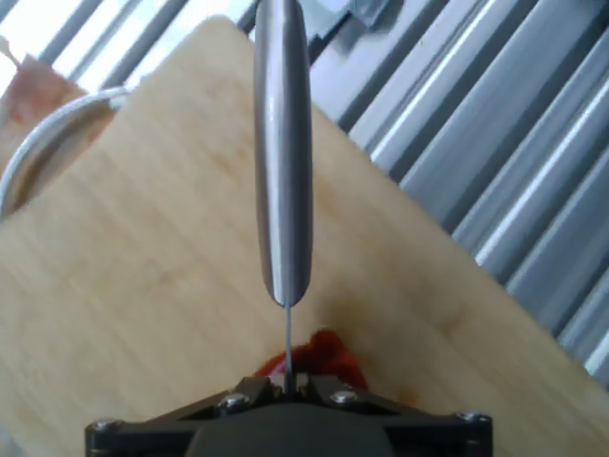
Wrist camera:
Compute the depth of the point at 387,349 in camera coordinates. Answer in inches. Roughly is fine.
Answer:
Along the camera's viewing axis, the point at 387,349 is 11 inches out.
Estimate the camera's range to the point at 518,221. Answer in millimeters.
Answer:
The point at 518,221 is at a depth of 311 millimeters.
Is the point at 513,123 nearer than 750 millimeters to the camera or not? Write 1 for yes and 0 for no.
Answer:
1
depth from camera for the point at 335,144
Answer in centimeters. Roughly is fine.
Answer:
The estimated depth of the point at 335,144 from the camera is 27 centimeters.
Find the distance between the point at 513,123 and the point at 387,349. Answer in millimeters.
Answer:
Measured point to point, the point at 513,123 and the point at 387,349 are 144 millimeters apart.
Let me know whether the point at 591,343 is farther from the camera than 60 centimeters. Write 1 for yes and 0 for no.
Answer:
0
